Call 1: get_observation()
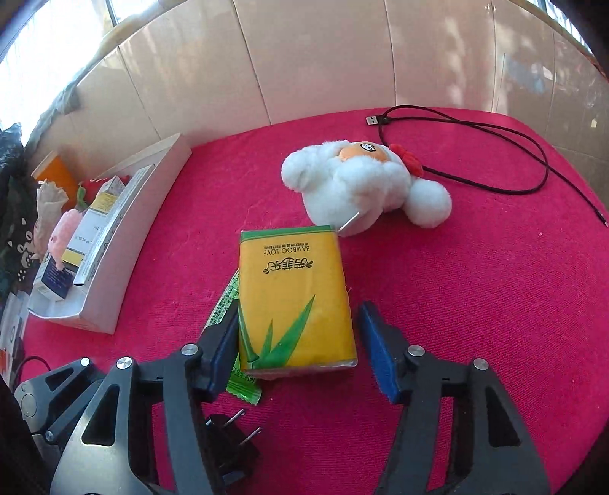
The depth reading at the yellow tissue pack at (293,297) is ten centimetres.
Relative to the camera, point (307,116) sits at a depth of thirty-one centimetres.
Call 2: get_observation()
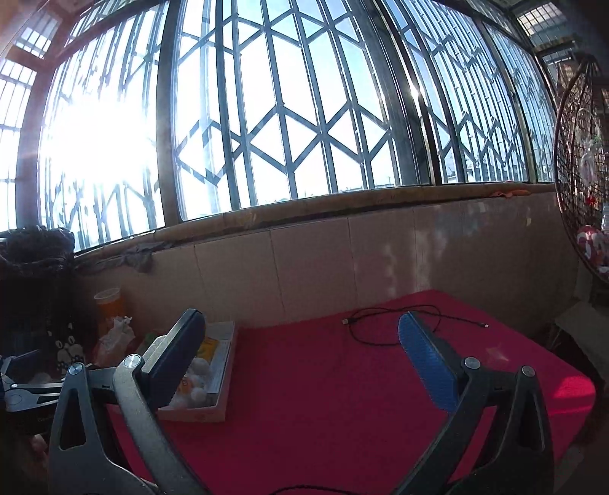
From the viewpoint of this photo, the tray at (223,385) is thirty-four centimetres away.
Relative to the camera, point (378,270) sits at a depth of sixty-one centimetres.
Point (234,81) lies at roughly sixty-eight centimetres from the camera.
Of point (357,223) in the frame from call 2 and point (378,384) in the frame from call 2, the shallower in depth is point (378,384) in the frame from call 2.
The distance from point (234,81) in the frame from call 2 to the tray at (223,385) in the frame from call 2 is ninety-two centimetres.
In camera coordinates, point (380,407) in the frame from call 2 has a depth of twenty-eight centimetres.
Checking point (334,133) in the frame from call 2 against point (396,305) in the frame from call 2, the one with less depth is point (396,305) in the frame from call 2.
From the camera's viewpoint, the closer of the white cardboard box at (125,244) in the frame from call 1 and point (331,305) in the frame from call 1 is point (331,305) in the frame from call 1.
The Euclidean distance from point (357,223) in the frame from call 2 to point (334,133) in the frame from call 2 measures thirty-nine centimetres.
